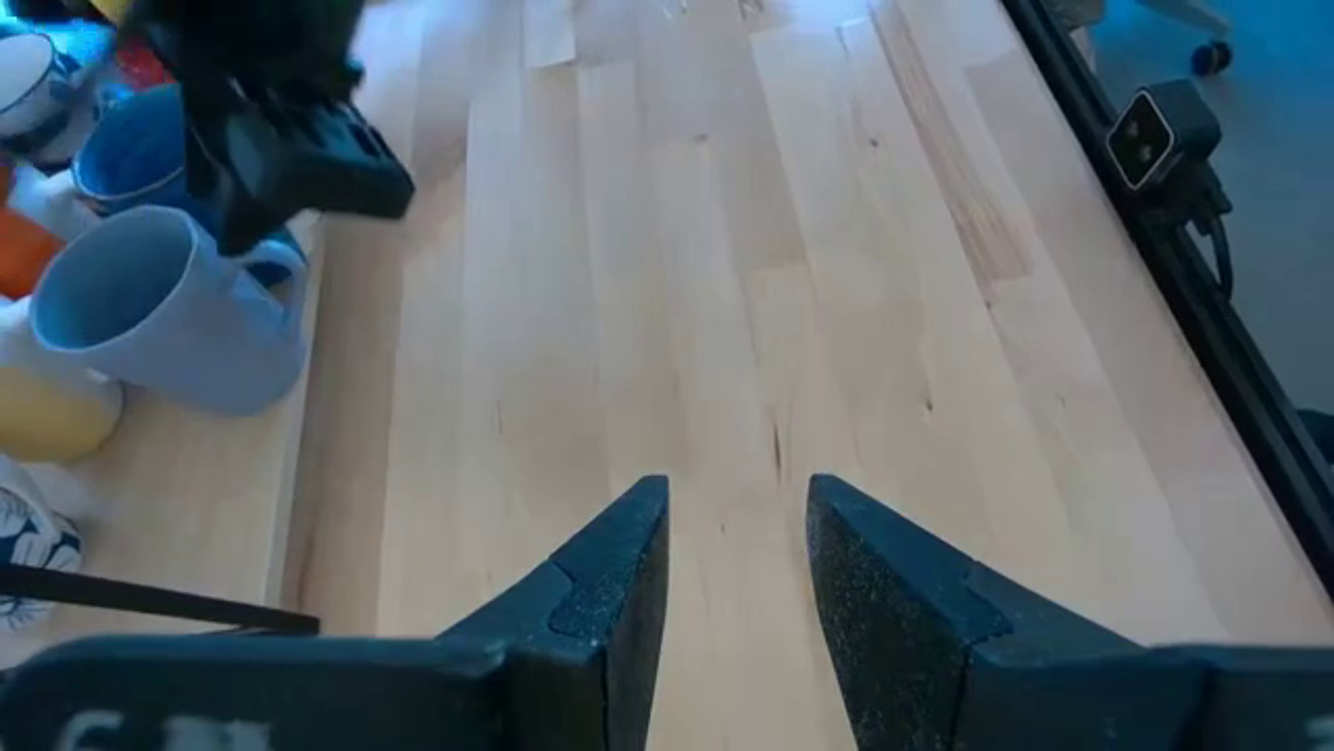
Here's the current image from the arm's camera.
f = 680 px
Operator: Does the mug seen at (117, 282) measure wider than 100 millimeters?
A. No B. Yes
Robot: A.
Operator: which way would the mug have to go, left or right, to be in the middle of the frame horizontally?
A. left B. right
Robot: B.
